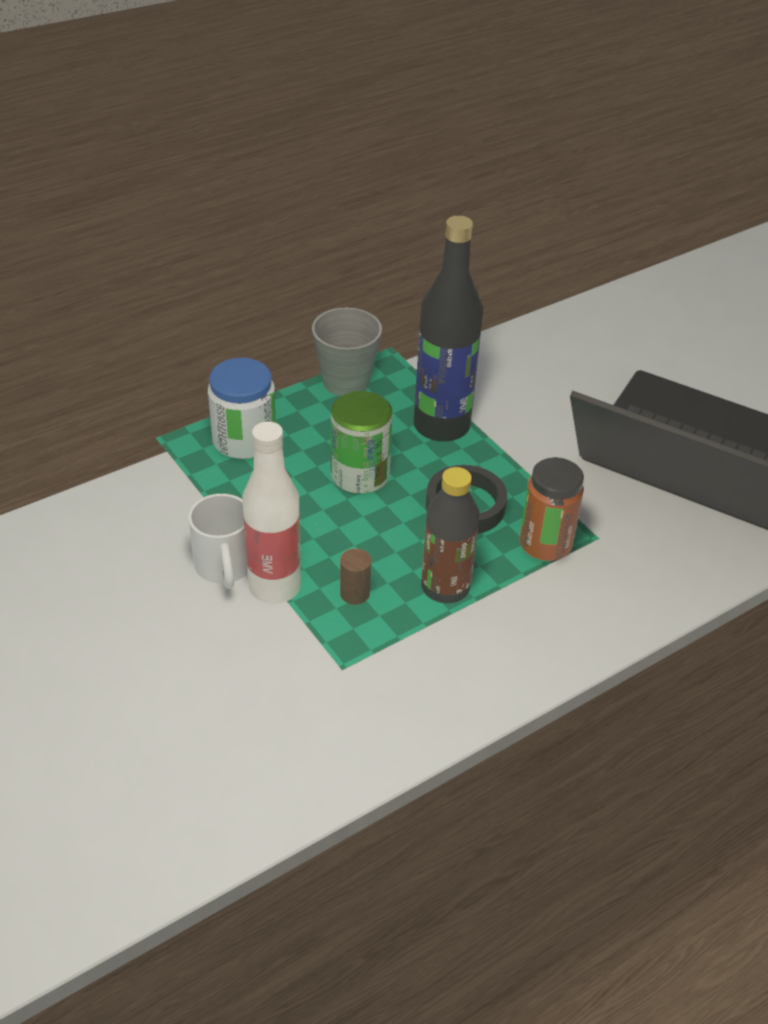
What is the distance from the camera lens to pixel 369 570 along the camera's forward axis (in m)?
1.319

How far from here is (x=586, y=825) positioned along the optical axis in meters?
2.125

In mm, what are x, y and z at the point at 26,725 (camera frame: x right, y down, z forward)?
(-366, 218, 1217)

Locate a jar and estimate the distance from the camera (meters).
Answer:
(239, 404), 1.448 meters

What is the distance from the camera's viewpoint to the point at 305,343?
10.177 feet

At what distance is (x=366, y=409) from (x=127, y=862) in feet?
1.924

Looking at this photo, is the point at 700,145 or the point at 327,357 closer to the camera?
the point at 327,357

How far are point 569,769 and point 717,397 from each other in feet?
2.868

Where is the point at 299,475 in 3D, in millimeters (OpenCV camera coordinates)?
(-106, -46, 1494)

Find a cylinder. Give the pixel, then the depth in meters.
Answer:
(355, 576), 1.312 meters

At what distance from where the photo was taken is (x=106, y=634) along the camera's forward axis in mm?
1305

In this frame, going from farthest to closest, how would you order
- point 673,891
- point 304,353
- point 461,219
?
point 304,353 > point 673,891 > point 461,219

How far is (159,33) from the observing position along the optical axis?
441.4 cm

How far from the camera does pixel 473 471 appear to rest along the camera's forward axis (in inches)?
58.03

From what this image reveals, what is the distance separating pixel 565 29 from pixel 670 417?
11.336 ft

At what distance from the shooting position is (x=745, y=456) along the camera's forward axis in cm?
128.8

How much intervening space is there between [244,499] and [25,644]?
29.0 centimetres

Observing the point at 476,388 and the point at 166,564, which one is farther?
the point at 476,388

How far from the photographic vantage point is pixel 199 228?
11.408 ft
